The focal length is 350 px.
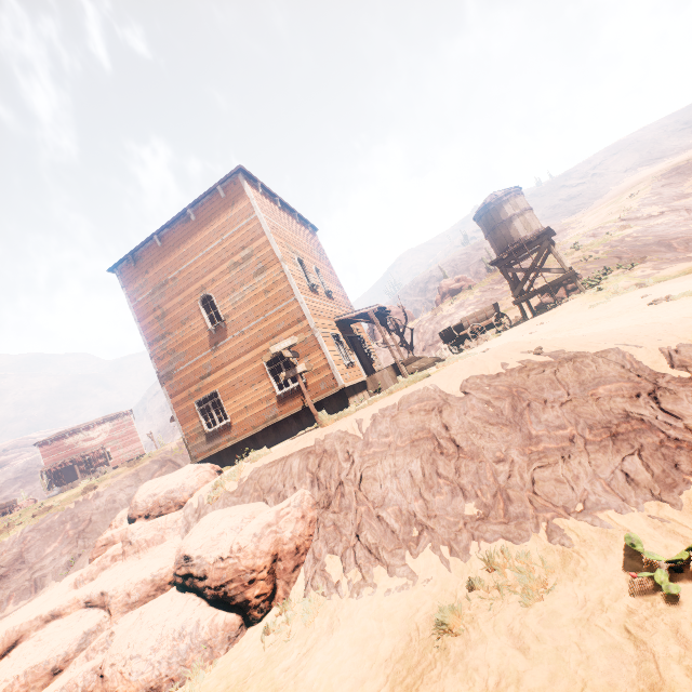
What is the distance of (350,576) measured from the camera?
221 inches

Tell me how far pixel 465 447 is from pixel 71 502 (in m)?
37.3

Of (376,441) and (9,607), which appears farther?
(9,607)

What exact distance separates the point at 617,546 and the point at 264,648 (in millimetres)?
5040

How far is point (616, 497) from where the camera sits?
4250mm

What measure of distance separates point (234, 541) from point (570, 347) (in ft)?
23.6

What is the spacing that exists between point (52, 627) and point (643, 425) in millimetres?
11695

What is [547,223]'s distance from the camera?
7069 centimetres

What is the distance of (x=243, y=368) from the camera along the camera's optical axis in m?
14.8

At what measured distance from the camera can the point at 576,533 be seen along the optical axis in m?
4.16

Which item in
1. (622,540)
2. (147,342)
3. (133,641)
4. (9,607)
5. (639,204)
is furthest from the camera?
(639,204)

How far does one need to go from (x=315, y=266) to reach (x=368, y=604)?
50.5 feet

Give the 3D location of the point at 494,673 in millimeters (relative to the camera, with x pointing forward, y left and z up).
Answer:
(3162, -1359, -2989)

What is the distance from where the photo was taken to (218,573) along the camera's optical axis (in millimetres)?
6156

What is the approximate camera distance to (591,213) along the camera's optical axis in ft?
183

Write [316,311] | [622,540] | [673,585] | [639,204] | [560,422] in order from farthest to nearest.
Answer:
1. [639,204]
2. [316,311]
3. [560,422]
4. [622,540]
5. [673,585]

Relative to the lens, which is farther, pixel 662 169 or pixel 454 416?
pixel 662 169

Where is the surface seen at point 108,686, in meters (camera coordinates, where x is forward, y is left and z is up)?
(5.57, 3.82, -5.48)

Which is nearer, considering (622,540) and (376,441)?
(622,540)

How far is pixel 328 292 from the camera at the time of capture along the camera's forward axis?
17.9m

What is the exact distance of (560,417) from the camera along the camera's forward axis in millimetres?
5297

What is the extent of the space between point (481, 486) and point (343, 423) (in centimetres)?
369

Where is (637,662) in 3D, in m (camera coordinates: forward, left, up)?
(2.70, -2.28, -2.47)
